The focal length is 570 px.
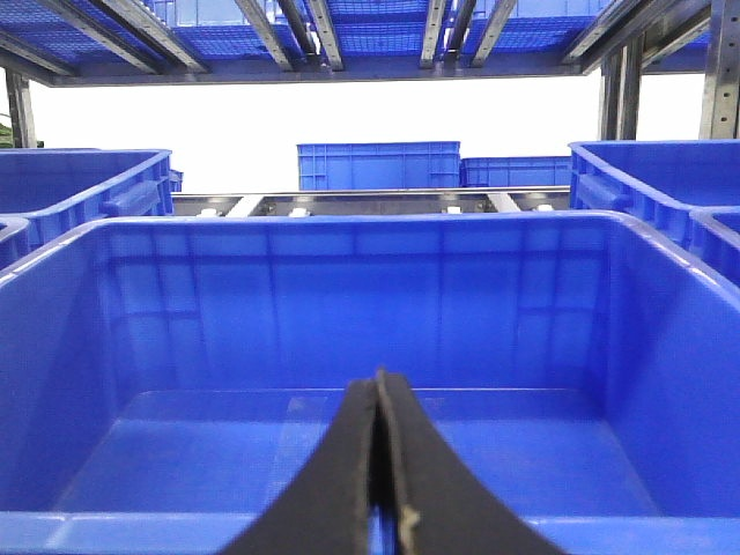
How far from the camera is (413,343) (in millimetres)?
488

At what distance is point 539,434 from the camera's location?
0.451 metres

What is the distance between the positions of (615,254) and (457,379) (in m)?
0.167

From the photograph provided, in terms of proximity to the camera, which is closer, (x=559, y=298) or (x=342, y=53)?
(x=559, y=298)

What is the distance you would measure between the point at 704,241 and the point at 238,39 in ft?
5.764

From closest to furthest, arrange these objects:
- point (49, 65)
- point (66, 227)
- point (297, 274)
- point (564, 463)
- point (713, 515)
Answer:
point (713, 515)
point (564, 463)
point (297, 274)
point (66, 227)
point (49, 65)

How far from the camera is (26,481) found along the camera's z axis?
35.7 cm

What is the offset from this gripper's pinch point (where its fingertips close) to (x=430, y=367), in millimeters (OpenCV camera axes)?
(53, 58, 380)

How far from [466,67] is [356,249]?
181.3 cm

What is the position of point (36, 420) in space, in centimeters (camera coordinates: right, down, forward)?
(-21.3, 10.0, 37.0)

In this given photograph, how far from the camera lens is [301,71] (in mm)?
2088

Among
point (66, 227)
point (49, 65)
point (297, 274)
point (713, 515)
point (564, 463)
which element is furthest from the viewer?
point (49, 65)

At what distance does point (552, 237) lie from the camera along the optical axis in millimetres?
453

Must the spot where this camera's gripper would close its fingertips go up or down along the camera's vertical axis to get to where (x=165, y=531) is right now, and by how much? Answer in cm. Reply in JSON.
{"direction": "down", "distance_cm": 4.7}

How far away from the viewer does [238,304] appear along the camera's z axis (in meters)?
0.479

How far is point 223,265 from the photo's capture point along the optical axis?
467 mm

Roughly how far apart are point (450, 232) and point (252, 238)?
15.8 centimetres

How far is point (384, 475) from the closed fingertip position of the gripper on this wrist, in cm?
2.2

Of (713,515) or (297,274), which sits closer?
(713,515)

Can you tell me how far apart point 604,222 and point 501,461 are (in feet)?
0.652

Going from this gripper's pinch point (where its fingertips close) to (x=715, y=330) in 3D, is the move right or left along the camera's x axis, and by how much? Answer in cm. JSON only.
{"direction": "right", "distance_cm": 18.6}

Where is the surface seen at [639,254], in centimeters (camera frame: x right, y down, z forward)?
(19.1, -0.7, 40.1)

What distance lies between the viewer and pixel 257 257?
463 millimetres

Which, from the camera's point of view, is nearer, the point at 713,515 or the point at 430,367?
the point at 713,515

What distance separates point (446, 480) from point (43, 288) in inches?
14.98

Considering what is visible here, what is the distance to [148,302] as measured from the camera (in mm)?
480

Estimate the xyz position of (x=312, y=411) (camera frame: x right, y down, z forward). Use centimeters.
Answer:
(-4.5, 12.5, 48.4)
